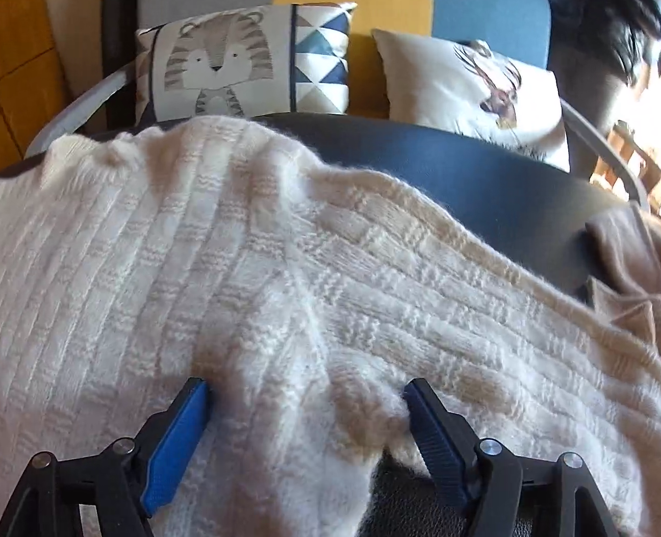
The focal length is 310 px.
Prompt: What's the distance to the deer cushion located at x=480, y=88 from the camera position? Round it.
Response: 54 cm

Prompt: How much distance separates the camera from pixel x=170, y=325? Round it.
Response: 12 cm

Prompt: Depth of pixel x=300, y=498 from the viewer? Round it.
Response: 8 cm

Prompt: Please tell me the depth of pixel x=535, y=318 as seen from the camera. Round it.
Response: 15 cm

Prompt: What's farther from the viewpoint: pixel x=454, y=55 or pixel x=328, y=251?
Response: pixel x=454, y=55

Prompt: I want to know how far pixel x=112, y=260 is from the camera. Round it.
Response: 14 cm

Prompt: Pixel x=536, y=146 is how far from the camera? Round it.
Response: 60 cm

